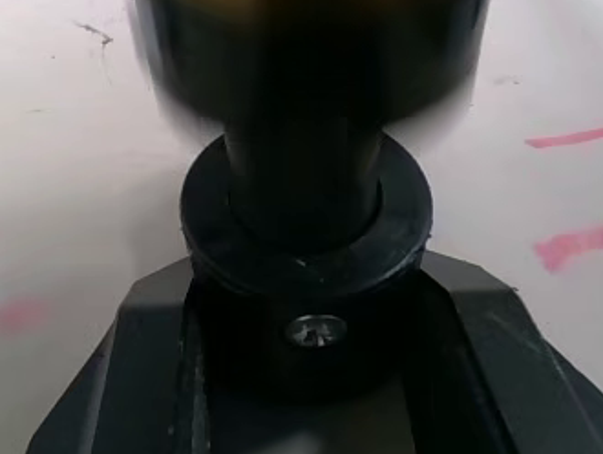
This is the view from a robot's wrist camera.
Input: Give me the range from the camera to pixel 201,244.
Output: about 3.1 inches
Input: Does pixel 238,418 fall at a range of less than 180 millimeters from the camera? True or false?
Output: true
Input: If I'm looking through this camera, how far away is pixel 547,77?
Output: about 5.3 inches
